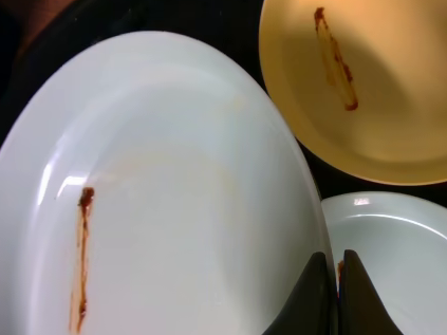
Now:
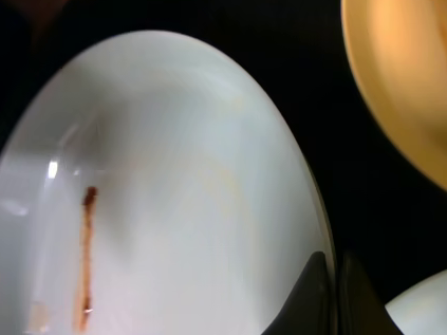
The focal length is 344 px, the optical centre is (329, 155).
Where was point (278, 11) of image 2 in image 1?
[218, 36]
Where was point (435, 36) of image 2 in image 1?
[319, 61]
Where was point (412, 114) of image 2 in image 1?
[302, 110]
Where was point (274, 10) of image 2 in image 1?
[215, 35]
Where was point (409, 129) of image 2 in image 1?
[299, 119]
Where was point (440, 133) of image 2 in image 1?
[319, 123]
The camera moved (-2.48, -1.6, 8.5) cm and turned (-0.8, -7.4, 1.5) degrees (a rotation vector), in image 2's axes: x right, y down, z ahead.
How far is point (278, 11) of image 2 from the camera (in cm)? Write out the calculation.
In image 1: (218, 36)
Lens distortion: small
With the camera's turn undone = (218, 36) rotated by (0.8, 7.4, -1.5) degrees = (262, 37)
Parallax in y = 37 - 11 = 26 px
Pixels from centre = 37 - 155 = -118 px
Depth = (focal length · move down - pixels from centre · move ahead) / parallax = (344 · (-1.6) - (-118) · 8.5) / 26 = (-550.4 - (-1003)) / 26 = 452.6 / 26 = 17.4 cm
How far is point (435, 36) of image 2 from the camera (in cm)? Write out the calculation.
In image 1: (319, 61)
Lens distortion: small
With the camera's turn undone = (319, 61) rotated by (0.8, 7.4, -1.5) degrees = (361, 55)
Parallax in x = 361 - 435 = -74 px
Pixels from centre = 361 - 329 = 32 px
Depth = (focal length · move right - pixels from centre · move ahead) / parallax = (344 · (-2.48) - 32 · 8.5) / (-74) = (-853.12 - 272) / (-74) = -1125.12 / (-74) = 15.2 cm
